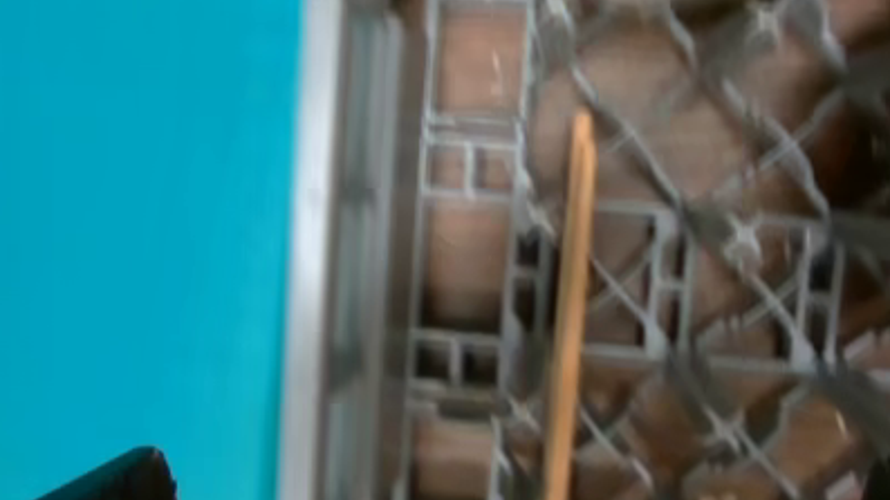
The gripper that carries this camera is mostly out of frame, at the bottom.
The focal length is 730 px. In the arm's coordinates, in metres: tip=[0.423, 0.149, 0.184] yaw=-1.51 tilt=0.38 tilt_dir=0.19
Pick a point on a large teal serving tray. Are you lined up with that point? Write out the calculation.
Large teal serving tray: at (57, 5)
Where the gripper would land: (546, 300)
Gap right in the image: about -0.195 m
Gap up in the image: about 0.112 m
Image right, in the arm's axes = (cos(yaw), sin(yaw)) = (cos(-1.51), sin(-1.51)) = (0.061, -0.998)
Image up, in the arm's axes = (-sin(yaw), cos(yaw)) = (0.998, 0.061)
Move = gap right * image right + gap up * image up = -0.195 * (0.061, -0.998) + 0.112 * (0.998, 0.061) = (0.100, 0.201) m
Target = tip + move = (0.423, 0.149) + (0.100, 0.201) = (0.523, 0.350) m
Distance to move = sqrt(0.100^2 + 0.201^2) = 0.225 m
Lined up (within 0.02 m)? 0.225 >= 0.02, so no
